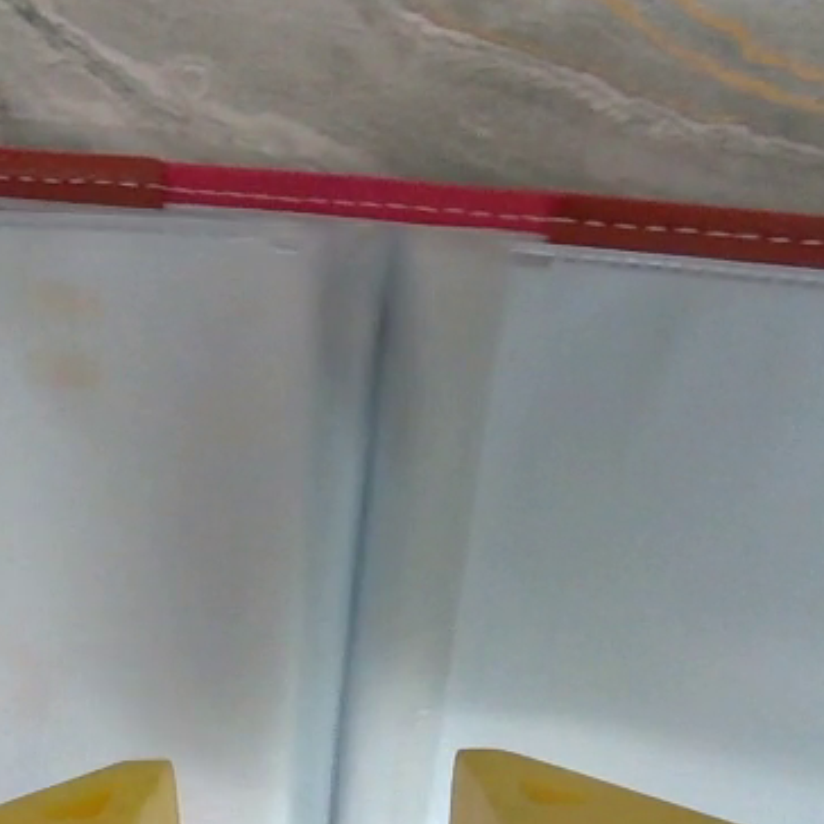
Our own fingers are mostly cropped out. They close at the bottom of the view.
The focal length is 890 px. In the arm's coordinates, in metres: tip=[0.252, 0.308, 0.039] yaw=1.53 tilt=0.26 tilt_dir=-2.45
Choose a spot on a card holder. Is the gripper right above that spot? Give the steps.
Card holder: pixel (349, 533)
Where the gripper would land: (340, 708)
Gap right in the image ≈ 0.001 m
Gap up in the image ≈ 0.024 m
Image right, in the arm's axes = (cos(yaw), sin(yaw)) = (cos(1.53), sin(1.53)) = (0.041, 0.999)
Image up, in the arm's axes = (-sin(yaw), cos(yaw)) = (-0.999, 0.041)
Move = gap right × image right + gap up × image up = 0.001 × (0.041, 0.999) + 0.024 × (-0.999, 0.041) = (-0.024, 0.002) m
New position = tip + move = (0.252, 0.308) + (-0.024, 0.002) = (0.228, 0.310) m
Length of the move = √((-0.024)² + 0.002²) = 0.024 m
Lined up (within 0.02 m)? 0.024 ≥ 0.02, so no
